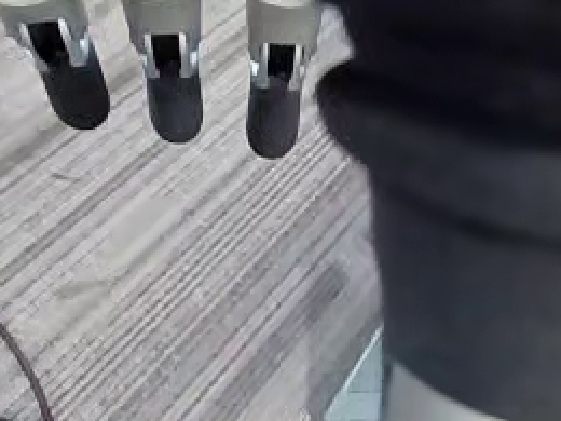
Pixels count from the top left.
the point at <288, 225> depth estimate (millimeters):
688
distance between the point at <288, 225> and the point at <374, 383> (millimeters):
190
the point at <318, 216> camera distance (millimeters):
708
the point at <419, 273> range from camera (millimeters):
62
